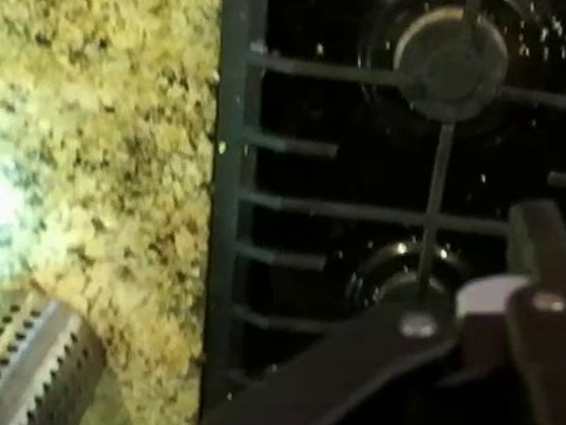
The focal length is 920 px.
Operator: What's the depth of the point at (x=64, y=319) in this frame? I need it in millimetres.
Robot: 769 millimetres.
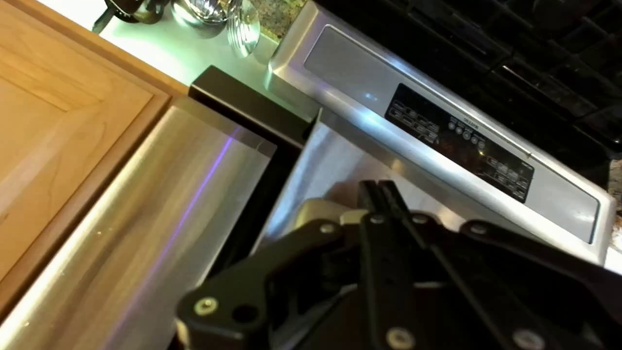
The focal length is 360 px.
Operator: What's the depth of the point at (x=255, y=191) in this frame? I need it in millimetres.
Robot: 239 millimetres.
